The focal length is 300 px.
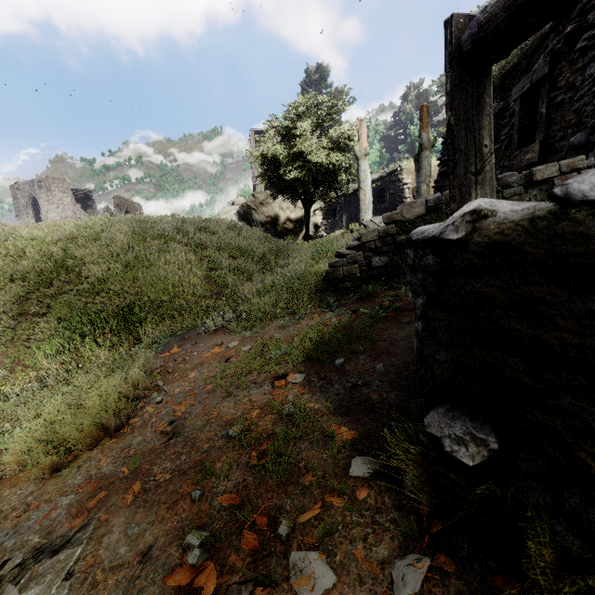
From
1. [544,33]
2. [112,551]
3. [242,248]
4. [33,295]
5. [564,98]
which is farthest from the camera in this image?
[242,248]

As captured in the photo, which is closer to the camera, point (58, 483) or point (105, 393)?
point (58, 483)

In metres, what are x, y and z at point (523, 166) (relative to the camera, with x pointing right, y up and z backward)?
(3.82, 2.20, -5.02)

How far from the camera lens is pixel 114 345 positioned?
4613mm

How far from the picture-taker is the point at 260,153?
14.7 meters

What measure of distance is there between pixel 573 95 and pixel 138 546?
594cm

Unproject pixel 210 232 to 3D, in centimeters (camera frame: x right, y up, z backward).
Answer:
(-260, 194, -891)

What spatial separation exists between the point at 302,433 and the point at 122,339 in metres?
4.13

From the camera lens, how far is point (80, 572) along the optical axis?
1.17 metres

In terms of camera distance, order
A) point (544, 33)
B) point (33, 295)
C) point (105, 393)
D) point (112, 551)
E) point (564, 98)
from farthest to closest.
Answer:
point (33, 295)
point (544, 33)
point (564, 98)
point (105, 393)
point (112, 551)

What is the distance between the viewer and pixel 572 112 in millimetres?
3729

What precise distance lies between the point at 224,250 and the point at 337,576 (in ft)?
24.6

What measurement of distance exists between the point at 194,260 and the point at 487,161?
18.4 feet

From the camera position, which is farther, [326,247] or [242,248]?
[242,248]

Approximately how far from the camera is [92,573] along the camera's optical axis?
1.15 m

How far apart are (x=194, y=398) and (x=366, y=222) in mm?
11506

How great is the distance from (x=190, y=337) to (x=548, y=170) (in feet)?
14.8

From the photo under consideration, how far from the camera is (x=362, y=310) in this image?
268cm

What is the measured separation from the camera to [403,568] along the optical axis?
0.86 meters

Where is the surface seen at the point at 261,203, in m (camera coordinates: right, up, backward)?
(-2.90, 7.64, -24.09)

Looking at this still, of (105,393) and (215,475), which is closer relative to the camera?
(215,475)

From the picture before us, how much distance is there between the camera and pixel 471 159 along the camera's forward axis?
6.19ft

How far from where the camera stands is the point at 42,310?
5672 mm
